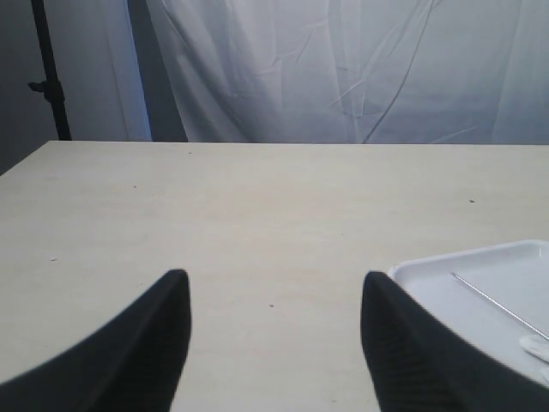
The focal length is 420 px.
(1) From the camera, how far is the spot at pixel (526, 196)?
Solution: Looks like 53.1 cm.
(2) Which of the spot at pixel (507, 91) or the spot at pixel (201, 358) is the shorter distance from the camera?
Solution: The spot at pixel (201, 358).
(3) How far does the camera sit from the spot at pixel (71, 17)?
Solution: The spot at pixel (71, 17) sits about 81.1 cm away.
(4) Give the depth of the spot at pixel (268, 64) relative to the camera.
Solution: It's about 78.1 cm away.
(5) How far from the camera would you say the spot at pixel (211, 60) is?
Solution: The spot at pixel (211, 60) sits about 79.8 cm away.
(6) How far is the spot at pixel (388, 102) from me, looking through this camera?
Solution: The depth is 79.2 cm.
